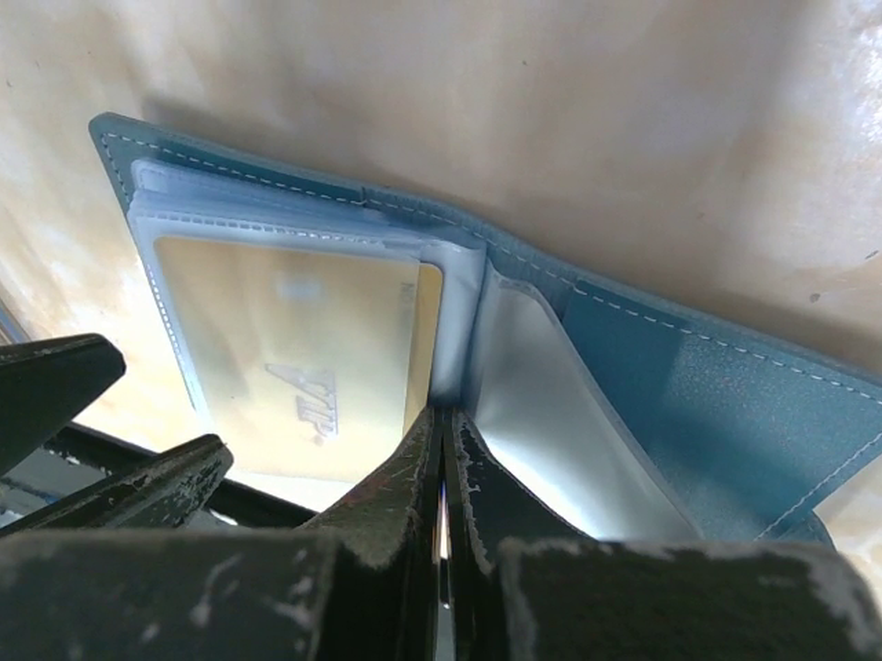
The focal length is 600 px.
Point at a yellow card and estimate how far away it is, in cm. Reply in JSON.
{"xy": [295, 317], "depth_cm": 12.5}
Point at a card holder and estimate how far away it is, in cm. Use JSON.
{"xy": [758, 420], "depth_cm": 10.9}
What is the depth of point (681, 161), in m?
0.090
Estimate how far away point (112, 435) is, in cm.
26.4
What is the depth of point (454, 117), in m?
0.099
